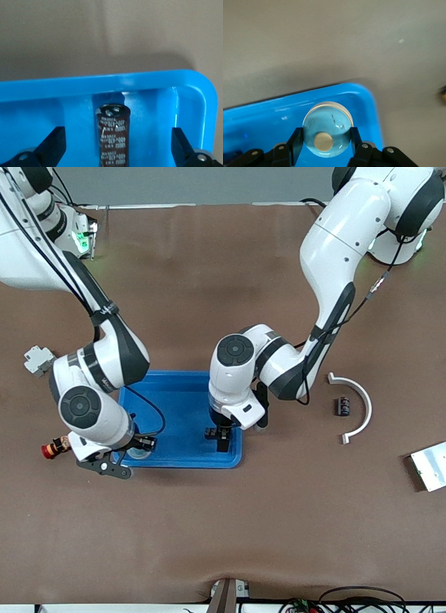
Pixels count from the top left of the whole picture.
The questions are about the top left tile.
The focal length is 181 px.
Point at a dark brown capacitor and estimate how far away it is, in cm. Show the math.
Location: (113, 142)
Opposite edges: (99, 140), (128, 140)
Apparent size = 128 - 99 = 29 px
Actual size: about 2.4 cm
Distance from the camera = focal length * actual size / apparent size = 181 * 2.4 / 29 = 15.0 cm
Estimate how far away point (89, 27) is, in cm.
15.1
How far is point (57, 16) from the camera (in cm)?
14.3
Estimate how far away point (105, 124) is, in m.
0.143
